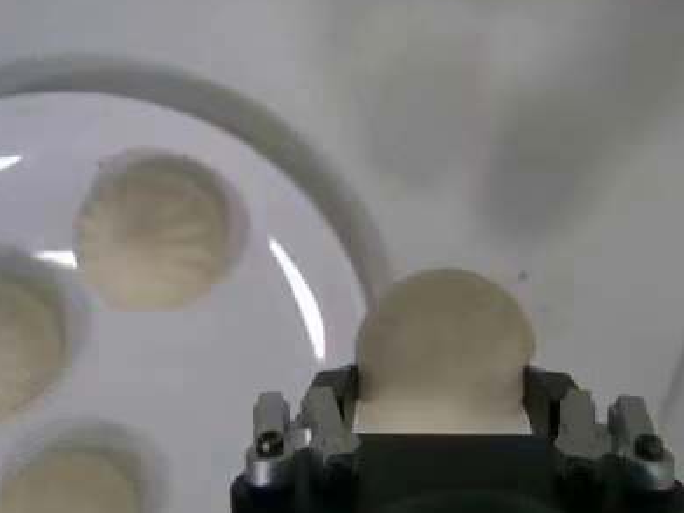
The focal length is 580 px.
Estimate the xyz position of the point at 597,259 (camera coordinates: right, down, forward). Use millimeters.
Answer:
(180, 2, 389)

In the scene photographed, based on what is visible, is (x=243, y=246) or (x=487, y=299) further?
(x=243, y=246)

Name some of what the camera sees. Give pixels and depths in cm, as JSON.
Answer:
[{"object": "bun", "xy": [444, 349], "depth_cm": 21.7}]

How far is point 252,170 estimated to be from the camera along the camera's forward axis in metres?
0.339

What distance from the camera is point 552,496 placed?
139 millimetres

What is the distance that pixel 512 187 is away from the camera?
0.378 m

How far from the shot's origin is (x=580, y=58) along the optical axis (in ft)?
1.228

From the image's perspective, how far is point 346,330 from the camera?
0.360m

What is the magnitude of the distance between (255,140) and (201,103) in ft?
0.122

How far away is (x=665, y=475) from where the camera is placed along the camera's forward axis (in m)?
0.139

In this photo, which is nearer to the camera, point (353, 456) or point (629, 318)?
point (353, 456)

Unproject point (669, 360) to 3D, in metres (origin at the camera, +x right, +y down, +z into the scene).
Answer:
(0.242, 0.077, 0.401)

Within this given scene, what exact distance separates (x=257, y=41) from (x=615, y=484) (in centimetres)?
30.7

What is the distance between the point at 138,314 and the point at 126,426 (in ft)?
0.223

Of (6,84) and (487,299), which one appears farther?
(6,84)

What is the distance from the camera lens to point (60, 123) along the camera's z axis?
326mm

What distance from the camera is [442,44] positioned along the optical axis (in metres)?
0.364

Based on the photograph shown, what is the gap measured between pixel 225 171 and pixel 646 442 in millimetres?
263
